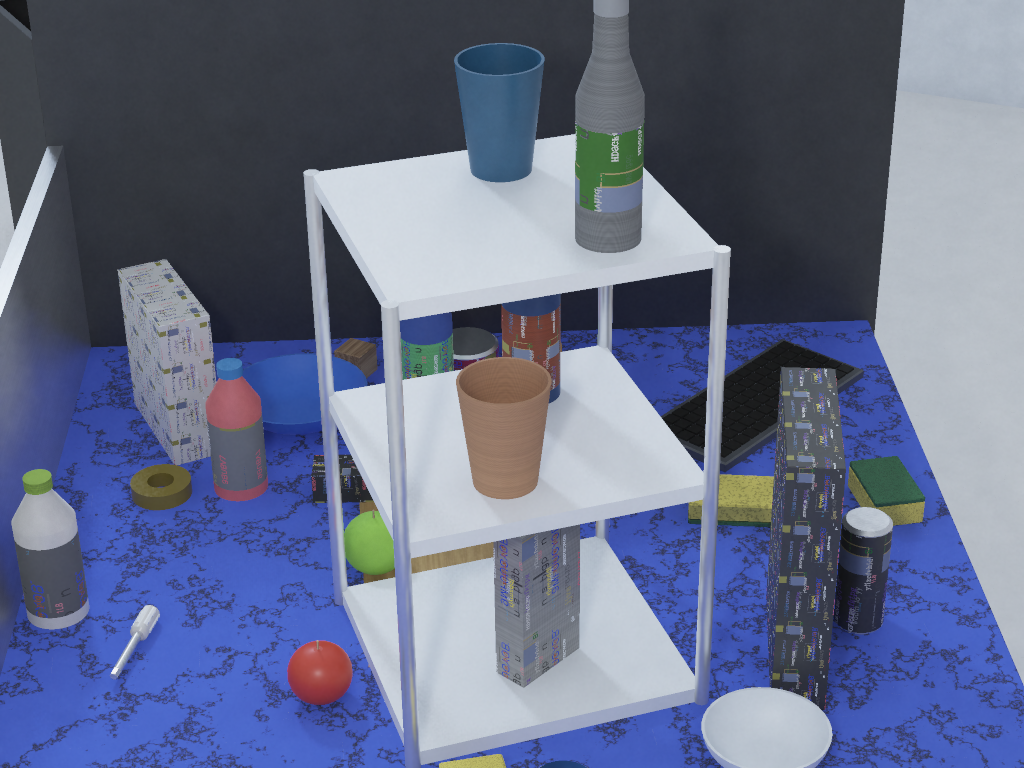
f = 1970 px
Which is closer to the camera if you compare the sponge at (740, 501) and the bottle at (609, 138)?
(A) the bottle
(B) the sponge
A
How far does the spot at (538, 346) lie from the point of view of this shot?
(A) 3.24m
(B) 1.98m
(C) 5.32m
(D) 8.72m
B
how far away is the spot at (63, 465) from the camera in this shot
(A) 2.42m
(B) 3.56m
A
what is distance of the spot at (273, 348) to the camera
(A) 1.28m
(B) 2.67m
B
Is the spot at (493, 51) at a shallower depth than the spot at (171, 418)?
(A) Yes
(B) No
A
